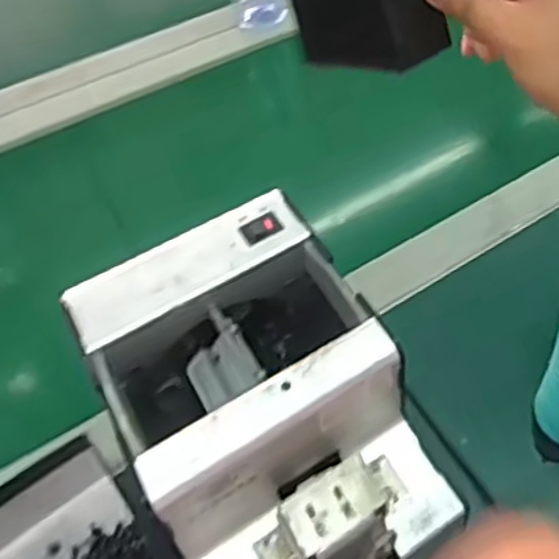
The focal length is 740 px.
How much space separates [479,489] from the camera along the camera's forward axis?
0.458m

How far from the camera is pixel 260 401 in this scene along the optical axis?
34.8 cm

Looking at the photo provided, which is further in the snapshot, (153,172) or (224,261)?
(153,172)

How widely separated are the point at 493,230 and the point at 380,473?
0.800 ft

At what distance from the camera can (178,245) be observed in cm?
40.6

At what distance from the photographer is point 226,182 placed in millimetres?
877

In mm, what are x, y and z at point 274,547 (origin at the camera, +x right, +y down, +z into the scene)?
(1, 120, 380)

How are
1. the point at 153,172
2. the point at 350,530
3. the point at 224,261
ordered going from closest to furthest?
the point at 350,530
the point at 224,261
the point at 153,172

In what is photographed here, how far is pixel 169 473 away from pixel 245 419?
36 millimetres

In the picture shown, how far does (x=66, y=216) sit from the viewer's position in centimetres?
81.2

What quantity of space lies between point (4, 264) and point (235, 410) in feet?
1.680

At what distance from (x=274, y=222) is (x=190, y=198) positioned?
0.490 meters

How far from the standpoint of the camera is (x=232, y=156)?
0.860 meters

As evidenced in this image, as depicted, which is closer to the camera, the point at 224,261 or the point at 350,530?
the point at 350,530

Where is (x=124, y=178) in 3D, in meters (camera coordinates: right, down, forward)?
(-0.166, -0.115, 0.832)

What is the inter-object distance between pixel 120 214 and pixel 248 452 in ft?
1.783

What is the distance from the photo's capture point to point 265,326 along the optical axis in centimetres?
44.4

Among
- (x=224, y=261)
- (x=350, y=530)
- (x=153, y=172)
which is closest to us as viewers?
(x=350, y=530)

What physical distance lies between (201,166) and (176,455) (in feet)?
1.833

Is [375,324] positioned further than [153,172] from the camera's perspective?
No

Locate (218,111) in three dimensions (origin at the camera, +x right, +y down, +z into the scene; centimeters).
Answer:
(-6.9, -19.3, 83.7)

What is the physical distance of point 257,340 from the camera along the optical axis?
1.452ft

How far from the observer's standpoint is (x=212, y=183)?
0.876m
